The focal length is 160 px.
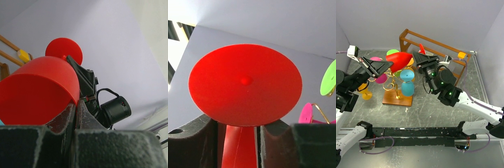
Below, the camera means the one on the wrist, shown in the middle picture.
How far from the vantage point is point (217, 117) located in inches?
3.59

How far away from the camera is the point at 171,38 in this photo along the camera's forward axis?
2.670m

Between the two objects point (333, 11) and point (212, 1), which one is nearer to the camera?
point (333, 11)

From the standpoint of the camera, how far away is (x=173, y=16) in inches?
33.24

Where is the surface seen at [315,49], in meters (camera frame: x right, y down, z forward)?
(0.326, -0.174, 0.829)

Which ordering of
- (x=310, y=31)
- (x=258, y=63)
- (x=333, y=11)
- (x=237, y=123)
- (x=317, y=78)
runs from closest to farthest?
(x=237, y=123) → (x=258, y=63) → (x=333, y=11) → (x=310, y=31) → (x=317, y=78)

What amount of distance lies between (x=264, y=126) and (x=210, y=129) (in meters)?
0.028

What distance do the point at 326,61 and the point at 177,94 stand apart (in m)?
0.773

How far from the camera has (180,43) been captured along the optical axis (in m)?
0.991

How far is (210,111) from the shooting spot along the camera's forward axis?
0.091 metres

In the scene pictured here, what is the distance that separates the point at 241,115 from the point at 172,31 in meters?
3.035

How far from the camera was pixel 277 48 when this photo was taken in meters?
0.857

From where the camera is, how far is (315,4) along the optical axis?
59.8cm

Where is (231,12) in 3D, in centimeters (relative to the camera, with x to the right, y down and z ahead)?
(-9.3, -32.8, 72.9)

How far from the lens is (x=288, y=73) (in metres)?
0.109

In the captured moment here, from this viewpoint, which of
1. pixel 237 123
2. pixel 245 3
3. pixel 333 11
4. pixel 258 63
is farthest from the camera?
pixel 245 3

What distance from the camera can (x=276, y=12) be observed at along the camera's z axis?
0.671 meters

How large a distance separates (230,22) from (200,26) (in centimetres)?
18.0

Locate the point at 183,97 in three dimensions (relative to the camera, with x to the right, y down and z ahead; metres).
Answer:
(-0.320, 0.062, 0.733)

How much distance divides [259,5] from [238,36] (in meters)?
0.234

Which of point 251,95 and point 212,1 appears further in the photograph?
point 212,1

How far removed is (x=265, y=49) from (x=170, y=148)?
9.4cm

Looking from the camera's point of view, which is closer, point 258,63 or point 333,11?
point 258,63
